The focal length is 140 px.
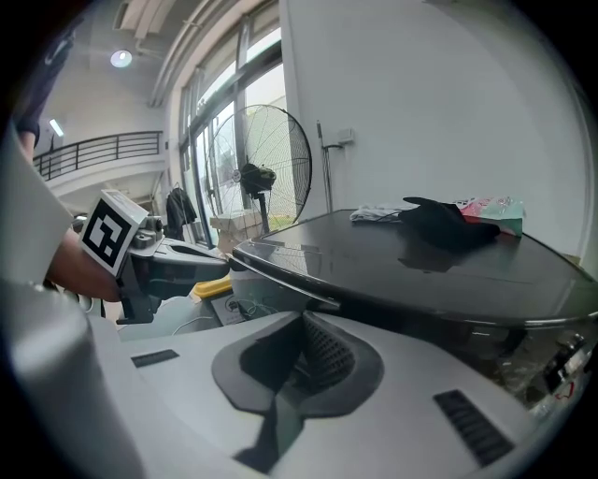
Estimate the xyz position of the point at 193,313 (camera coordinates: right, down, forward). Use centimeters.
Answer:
(-108.6, 74.1, 112.4)

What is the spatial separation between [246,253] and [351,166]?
0.782 m

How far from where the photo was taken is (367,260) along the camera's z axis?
5.27 inches

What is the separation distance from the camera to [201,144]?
2060 mm

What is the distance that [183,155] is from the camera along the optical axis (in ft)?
8.359

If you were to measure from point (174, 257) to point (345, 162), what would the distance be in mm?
864

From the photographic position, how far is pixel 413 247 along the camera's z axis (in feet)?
0.474

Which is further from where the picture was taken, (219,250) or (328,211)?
(219,250)

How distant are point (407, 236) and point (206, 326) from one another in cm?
148.3

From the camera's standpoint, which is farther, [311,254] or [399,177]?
[399,177]

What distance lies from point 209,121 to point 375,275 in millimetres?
3144

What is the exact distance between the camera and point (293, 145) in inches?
33.40

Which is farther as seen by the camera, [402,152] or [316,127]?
[316,127]

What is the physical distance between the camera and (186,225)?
279.9cm

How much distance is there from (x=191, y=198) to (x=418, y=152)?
12.917ft

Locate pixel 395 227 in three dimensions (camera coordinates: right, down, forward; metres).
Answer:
(0.171, -0.023, 0.229)

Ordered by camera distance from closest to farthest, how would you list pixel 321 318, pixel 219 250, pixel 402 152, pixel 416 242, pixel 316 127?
pixel 321 318 → pixel 416 242 → pixel 402 152 → pixel 316 127 → pixel 219 250

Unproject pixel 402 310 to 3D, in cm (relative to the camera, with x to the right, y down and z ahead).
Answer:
(6.3, 4.3, 7.2)

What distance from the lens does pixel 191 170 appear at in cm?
249.5

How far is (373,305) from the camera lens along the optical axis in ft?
0.328

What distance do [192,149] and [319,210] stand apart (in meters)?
3.225

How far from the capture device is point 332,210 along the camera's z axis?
2.671ft

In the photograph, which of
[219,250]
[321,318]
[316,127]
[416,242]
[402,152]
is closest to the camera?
[321,318]
